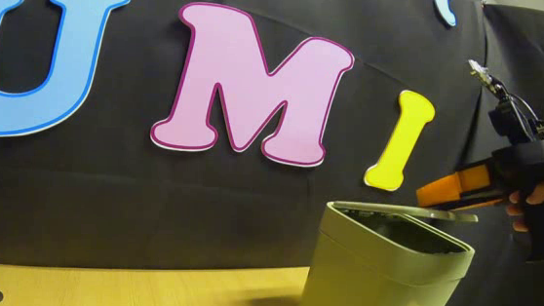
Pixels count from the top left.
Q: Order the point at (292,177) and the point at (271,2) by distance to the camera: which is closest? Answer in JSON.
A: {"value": "point at (271,2)"}
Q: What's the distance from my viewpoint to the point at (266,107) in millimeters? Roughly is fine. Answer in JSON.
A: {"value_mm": 582}
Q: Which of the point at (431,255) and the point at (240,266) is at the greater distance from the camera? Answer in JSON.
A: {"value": "point at (240,266)"}
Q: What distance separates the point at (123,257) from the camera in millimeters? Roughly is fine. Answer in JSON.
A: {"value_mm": 535}
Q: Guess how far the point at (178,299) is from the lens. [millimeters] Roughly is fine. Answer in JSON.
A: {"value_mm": 502}
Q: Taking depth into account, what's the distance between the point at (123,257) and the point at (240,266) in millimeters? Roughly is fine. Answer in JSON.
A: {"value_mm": 267}
